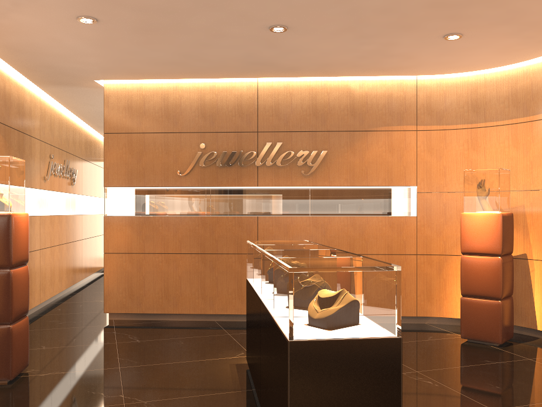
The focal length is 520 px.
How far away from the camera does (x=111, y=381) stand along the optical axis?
4.59 m

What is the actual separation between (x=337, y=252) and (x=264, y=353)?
0.87 metres

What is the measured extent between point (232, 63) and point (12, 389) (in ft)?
13.7

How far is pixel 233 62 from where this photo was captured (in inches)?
248

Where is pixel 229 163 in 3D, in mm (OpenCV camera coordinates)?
(-566, -545, 7073)

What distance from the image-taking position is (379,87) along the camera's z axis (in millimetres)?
7035

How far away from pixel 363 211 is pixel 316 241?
75cm

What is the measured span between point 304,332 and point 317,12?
316cm

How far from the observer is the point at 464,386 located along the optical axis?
4482 mm

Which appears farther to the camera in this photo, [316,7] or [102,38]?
[102,38]

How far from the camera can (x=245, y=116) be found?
7124 millimetres

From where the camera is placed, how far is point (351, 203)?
7.03 m

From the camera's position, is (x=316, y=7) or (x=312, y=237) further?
(x=312, y=237)

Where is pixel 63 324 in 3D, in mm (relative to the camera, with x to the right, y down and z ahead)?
(-2791, 1620, 6956)

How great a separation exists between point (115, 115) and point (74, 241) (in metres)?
3.78

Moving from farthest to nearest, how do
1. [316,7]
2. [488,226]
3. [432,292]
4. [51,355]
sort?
[432,292] > [488,226] > [51,355] > [316,7]

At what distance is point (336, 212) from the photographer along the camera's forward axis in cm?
705

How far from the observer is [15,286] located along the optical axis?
4.57 m

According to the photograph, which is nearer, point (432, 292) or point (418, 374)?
point (418, 374)

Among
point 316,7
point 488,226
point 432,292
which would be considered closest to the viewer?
point 316,7

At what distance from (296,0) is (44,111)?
5.29 meters

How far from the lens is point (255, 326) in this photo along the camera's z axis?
4255 millimetres

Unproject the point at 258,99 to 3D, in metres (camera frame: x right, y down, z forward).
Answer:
(-0.18, -1.41, 7.12)
